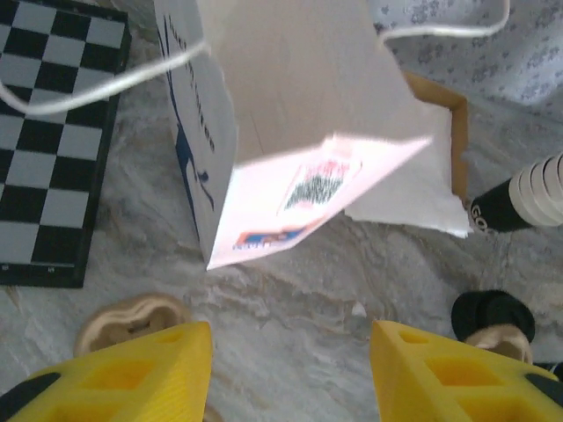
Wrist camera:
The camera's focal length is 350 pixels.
From this vantage point, how far off is the takeout coffee seen at column 493, row 314? 448 millimetres
which one closer to camera, the point at column 417, row 51 or the point at column 84, row 153? the point at column 84, row 153
Compute the depth of the point at column 17, row 277 in camera coordinates. 338 millimetres
Given 710 millimetres, is the point at column 96, row 21 nearer the camera than that? (yes/no) yes
Camera distance of the point at column 387, row 213? 422 millimetres
Range to the point at column 444, row 395? 56 millimetres
Please report the distance between the lens and the point at column 110, row 161. 432 millimetres
Find the real distance, not the image one, between the takeout coffee seen at column 493, row 314 and the point at column 417, row 51. 448 millimetres
